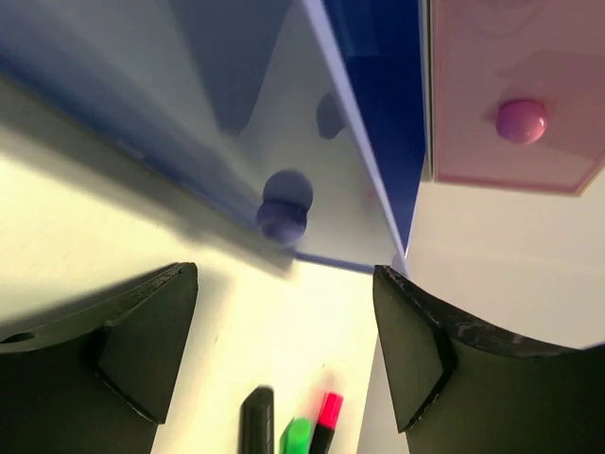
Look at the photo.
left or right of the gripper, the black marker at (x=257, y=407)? Left.
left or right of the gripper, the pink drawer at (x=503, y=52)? Right.
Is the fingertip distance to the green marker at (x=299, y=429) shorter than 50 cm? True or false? True.
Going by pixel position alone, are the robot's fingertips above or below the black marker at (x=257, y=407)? Above.
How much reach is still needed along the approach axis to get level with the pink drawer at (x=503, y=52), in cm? 5.0 cm.
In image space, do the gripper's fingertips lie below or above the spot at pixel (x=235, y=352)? Above.
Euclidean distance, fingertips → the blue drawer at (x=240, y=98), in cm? 8.9 cm.
